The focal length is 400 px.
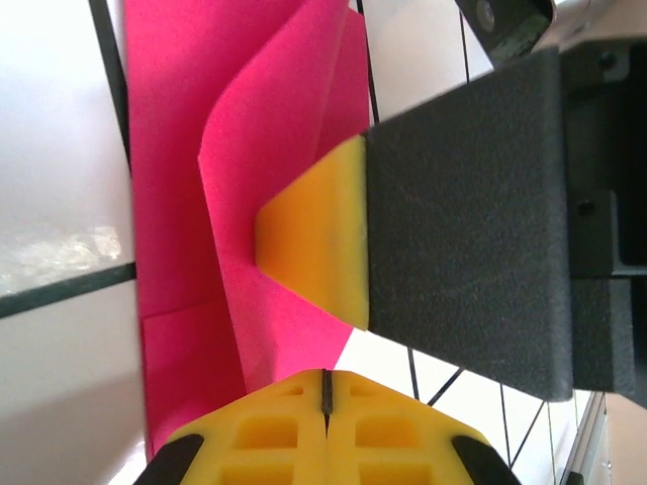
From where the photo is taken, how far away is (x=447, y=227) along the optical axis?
0.218 feet

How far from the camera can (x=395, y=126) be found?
2.71 inches

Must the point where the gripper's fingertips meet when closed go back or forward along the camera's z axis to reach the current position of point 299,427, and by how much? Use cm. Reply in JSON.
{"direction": "back", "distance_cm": 2.5}

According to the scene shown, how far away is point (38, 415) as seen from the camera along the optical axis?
2.99 inches

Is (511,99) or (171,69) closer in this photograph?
(511,99)

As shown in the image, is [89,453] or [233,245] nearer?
[89,453]

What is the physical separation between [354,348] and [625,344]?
0.300ft

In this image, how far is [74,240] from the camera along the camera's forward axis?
0.266 feet

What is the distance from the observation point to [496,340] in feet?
0.214

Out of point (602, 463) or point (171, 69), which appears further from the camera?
point (602, 463)

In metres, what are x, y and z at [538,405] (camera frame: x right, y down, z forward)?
(0.176, 0.130, 0.321)

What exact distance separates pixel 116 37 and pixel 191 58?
1.8 cm

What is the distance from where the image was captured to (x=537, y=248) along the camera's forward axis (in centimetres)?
6.3

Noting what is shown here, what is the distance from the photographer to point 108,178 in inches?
3.39

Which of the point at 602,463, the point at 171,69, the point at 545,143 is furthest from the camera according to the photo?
the point at 602,463

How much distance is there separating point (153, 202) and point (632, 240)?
97mm

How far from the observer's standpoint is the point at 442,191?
0.067 metres

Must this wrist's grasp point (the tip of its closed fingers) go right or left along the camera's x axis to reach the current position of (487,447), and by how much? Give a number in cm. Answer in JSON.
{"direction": "right", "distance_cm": 2.4}

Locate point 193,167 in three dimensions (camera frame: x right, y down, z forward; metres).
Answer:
(-0.032, -0.020, 0.100)

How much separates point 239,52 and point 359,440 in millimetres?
102

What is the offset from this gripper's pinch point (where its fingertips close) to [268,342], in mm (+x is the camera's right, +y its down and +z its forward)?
(-17, -6, 22)

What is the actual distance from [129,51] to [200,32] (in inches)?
0.83

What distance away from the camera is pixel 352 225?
71 mm

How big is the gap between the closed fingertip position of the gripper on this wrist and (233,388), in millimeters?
29

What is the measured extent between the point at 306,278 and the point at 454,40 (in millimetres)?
195

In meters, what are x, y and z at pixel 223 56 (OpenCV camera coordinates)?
(-0.027, -0.051, 0.108)

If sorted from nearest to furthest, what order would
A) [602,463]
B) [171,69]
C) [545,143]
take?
[545,143] < [171,69] < [602,463]
